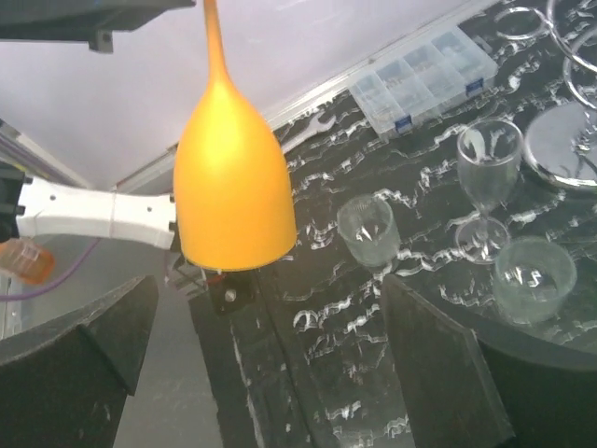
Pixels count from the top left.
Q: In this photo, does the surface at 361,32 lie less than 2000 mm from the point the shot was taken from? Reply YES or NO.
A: YES
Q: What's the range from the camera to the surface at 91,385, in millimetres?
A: 92
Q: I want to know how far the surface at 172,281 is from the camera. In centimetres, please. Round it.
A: 70
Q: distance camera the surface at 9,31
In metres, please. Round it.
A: 0.21
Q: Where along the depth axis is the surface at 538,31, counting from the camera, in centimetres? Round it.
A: 68
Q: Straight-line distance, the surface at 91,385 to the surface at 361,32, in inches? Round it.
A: 34
